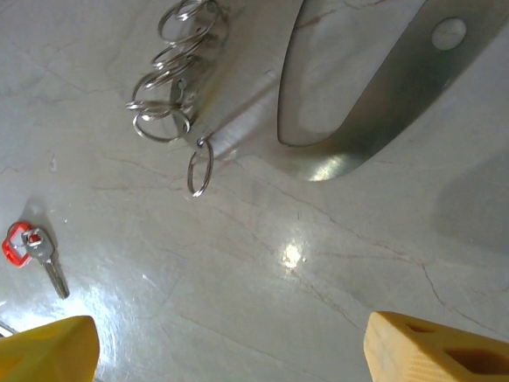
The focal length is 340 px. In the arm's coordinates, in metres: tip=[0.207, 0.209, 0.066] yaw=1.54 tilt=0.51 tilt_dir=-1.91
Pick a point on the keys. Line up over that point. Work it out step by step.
Keys: pixel (37, 248)
Where the gripper would land: (294, 251)
Gap right in the image ≈ -0.176 m
Gap up in the image ≈ -0.035 m
Image right, in the arm's axes = (cos(yaw), sin(yaw)) = (cos(1.54), sin(1.54)) = (0.031, 1.000)
Image up, in the arm's axes = (-sin(yaw), cos(yaw)) = (-1.000, 0.031)
Move = gap right × image right + gap up × image up = -0.176 × (0.031, 1.000) + (-0.035) × (-1.000, 0.031) = (0.030, -0.177) m
Target = tip + move = (0.207, 0.209) + (0.030, -0.177) = (0.237, 0.032) m
Distance to move = √(0.030² + (-0.177)²) = 0.180 m
Lined up to begin with (within 0.02 m)? 0.180 ≥ 0.02, so no
